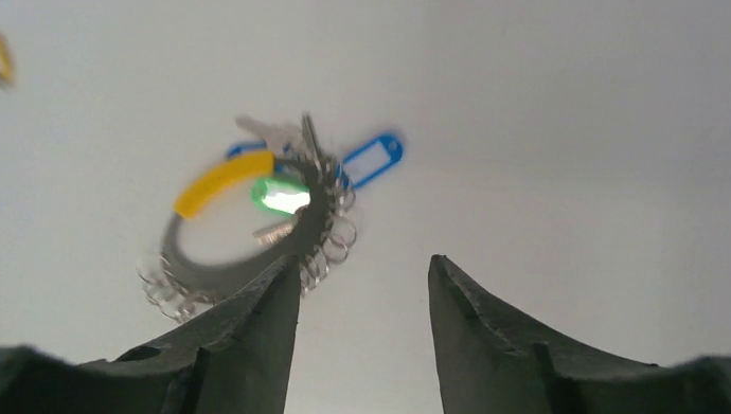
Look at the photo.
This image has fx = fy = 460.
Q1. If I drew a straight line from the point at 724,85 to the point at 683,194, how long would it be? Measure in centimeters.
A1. About 7.2 cm.

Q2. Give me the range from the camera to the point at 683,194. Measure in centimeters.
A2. About 26.9 cm.

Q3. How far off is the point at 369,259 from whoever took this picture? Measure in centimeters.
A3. About 29.8 cm.

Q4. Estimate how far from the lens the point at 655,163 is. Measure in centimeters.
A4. About 27.4 cm.

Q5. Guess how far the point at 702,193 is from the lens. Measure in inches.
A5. About 10.5 in.

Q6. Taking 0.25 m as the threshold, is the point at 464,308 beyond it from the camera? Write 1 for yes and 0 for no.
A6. 0

